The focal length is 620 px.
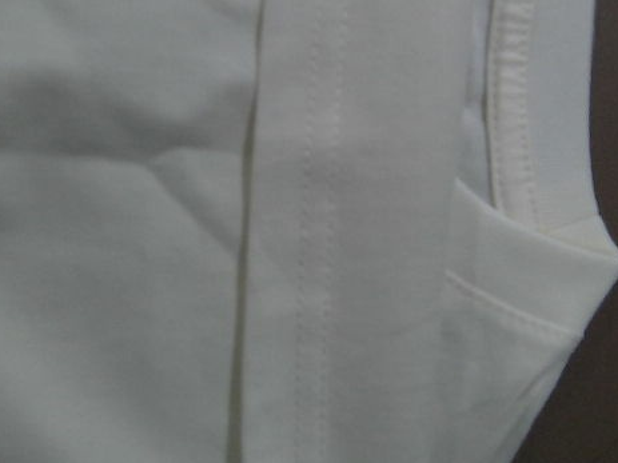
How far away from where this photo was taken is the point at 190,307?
14.5cm

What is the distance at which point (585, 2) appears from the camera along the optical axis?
0.16 metres

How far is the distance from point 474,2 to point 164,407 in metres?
0.12

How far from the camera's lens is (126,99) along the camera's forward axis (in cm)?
14.0

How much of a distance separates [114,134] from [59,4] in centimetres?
3.1

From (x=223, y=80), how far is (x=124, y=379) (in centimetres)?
7.3

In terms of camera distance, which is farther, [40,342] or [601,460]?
[601,460]

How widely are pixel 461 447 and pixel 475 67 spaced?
0.319 ft

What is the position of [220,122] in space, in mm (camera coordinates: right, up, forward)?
(-21, 26, 145)

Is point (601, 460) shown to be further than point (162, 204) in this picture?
Yes

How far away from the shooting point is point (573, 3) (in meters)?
0.16

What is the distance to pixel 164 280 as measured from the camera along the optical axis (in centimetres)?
14.4

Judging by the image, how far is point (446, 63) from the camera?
150mm

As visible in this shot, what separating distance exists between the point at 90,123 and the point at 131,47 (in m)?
0.02

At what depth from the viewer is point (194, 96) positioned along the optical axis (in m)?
0.14

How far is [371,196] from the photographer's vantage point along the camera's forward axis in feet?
0.49

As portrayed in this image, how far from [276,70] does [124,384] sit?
0.268 feet

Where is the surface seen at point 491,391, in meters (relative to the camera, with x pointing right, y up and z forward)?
(0.047, -0.042, 0.160)

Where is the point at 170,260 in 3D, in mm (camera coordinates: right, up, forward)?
(-32, -7, 144)

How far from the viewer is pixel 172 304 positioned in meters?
0.14
